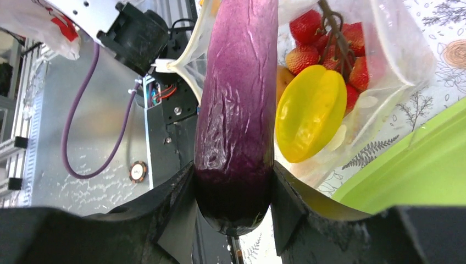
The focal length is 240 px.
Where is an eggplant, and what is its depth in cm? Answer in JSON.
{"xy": [233, 144], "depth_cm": 11.2}
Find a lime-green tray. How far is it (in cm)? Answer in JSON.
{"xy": [415, 175], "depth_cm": 27.0}
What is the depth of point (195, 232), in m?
0.355
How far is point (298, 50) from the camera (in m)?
0.268
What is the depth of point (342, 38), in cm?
25.4
